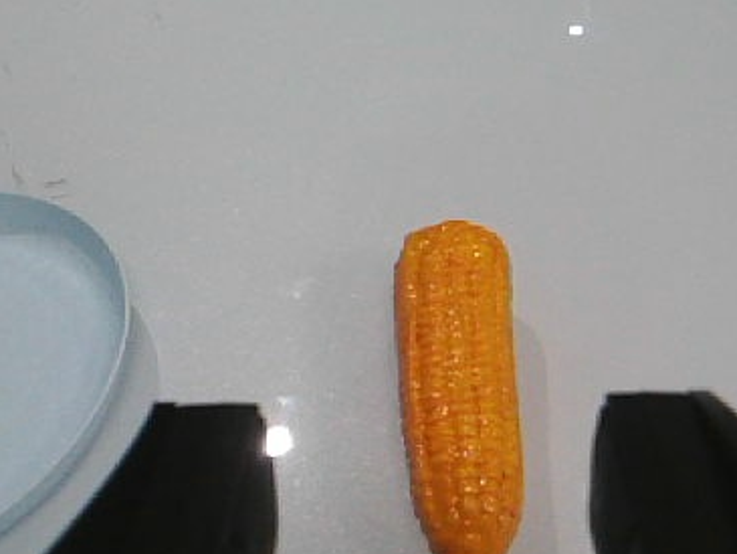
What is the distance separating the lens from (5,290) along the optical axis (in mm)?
451

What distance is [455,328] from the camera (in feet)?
1.17

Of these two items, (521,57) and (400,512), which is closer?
(400,512)

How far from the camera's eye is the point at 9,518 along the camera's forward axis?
36.9 cm

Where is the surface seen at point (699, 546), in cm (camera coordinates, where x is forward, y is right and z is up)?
(8.9, 2.9, -2.4)

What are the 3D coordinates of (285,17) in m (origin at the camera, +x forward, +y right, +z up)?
(0.563, -0.048, 0.149)

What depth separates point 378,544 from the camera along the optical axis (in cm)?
35.3

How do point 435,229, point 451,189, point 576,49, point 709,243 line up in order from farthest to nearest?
point 576,49 > point 451,189 > point 709,243 > point 435,229

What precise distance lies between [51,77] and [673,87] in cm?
33.3

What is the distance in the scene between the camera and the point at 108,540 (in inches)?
3.55

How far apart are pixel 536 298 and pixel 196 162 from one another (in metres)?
0.18

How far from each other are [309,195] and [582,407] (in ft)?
0.55

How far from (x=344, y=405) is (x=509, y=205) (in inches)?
4.91

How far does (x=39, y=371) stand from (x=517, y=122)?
24.7 centimetres

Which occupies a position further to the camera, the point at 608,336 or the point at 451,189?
the point at 451,189

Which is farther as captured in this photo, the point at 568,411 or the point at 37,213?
the point at 37,213

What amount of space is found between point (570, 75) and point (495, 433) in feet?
0.78

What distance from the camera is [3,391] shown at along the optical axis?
1.364 ft

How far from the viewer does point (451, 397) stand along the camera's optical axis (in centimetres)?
34.0

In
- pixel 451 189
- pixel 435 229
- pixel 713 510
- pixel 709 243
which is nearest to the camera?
pixel 713 510

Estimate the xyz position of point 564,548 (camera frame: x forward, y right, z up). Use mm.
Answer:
(344, 67, -92)

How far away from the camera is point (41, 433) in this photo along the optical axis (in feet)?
1.31

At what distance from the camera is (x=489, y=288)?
36.7 cm
